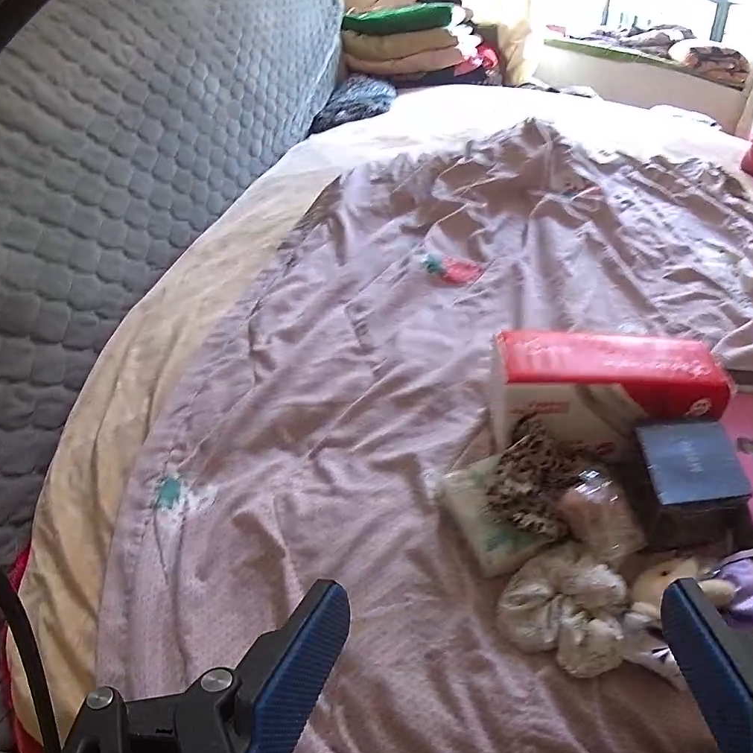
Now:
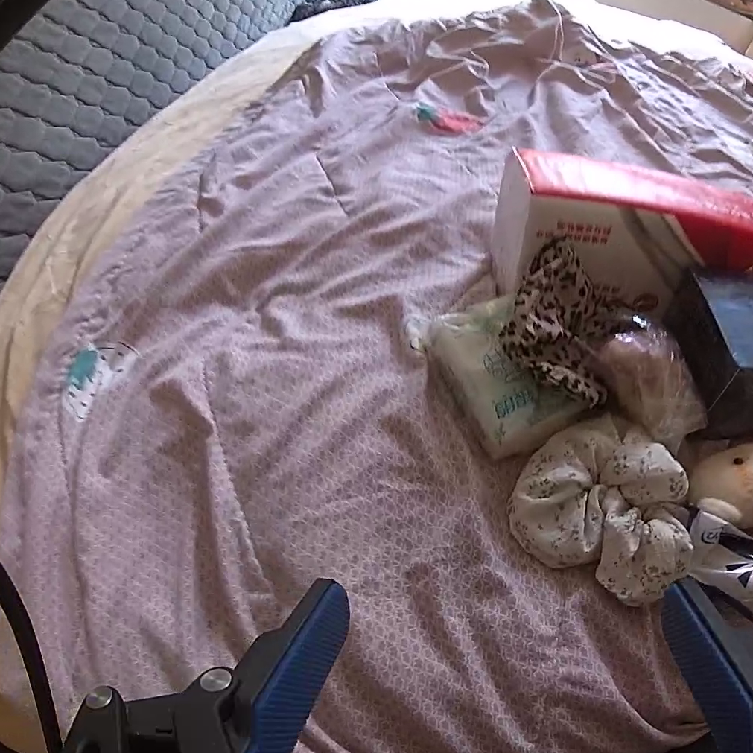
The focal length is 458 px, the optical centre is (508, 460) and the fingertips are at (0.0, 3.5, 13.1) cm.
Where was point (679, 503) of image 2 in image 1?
[619, 605]
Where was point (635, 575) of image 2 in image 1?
[582, 656]
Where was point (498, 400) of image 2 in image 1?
[487, 538]
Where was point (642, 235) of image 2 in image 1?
[594, 404]
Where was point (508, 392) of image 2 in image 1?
[494, 533]
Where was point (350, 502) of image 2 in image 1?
[387, 608]
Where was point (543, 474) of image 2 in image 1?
[518, 589]
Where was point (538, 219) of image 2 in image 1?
[513, 400]
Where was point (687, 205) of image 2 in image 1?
[632, 370]
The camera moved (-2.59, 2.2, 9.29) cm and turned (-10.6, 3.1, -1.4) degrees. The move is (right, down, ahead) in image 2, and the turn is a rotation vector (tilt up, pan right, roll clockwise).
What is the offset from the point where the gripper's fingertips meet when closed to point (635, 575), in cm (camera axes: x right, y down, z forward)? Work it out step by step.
Same point in image 1: (582, 656)
Lens distortion: significant, but it mostly cancels in the depth
Without the rotation = (582, 656) rotated by (10.6, -3.1, 1.4) degrees = (550, 562)
Parallax in x = 550 - 635 = -85 px
Pixels from centre = 550 - 508 = 42 px
Depth = (focal length × move right - pixels from centre × move ahead) / parallax = (458 × (-2.59) - 42 × 9.29) / (-85) = (-1186.22 - 390.18) / (-85) = -1576.4 / (-85) = 18.5 cm
Right of the camera ≈ 5.4 cm
Down from the camera ≈ 4.9 cm
From the fingertips = (right, down, depth) - fingertips = (5.4, 4.9, 18.5) - (0.0, 3.5, 13.1) = (5.4, 1.4, 5.4) cm
Would the fingertips close on that exact spot? no
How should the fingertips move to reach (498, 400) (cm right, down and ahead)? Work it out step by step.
Same point in image 1: (487, 538)
Lens distortion: small
Without the rotation = (487, 538) rotated by (10.6, -3.1, 1.4) degrees = (462, 452)
Parallax in y = 452 - 400 = 52 px
Pixels from centre = 452 - 460 = -8 px
Depth = (focal length × move down - pixels from centre × move ahead) / parallax = (458 × 2.2 - (-8) × 9.29) / 52 = (1007.6 - (-74.32)) / 52 = 1081.92 / 52 = 20.8 cm
Right of the camera = (x - centre x) × depth / focal length = (498 - 508) × 20.8 / 458 = -0.5 cm
Down from the camera = (y - centre y) × depth / focal length = (400 - 460) × 20.8 / 458 = -2.7 cm
From the fingertips = (right, down, depth) - fingertips = (-0.5, -2.7, 20.8) - (0.0, 3.5, 13.1) = (-0.5, -6.2, 7.7) cm
Would the fingertips close on that exact spot? no
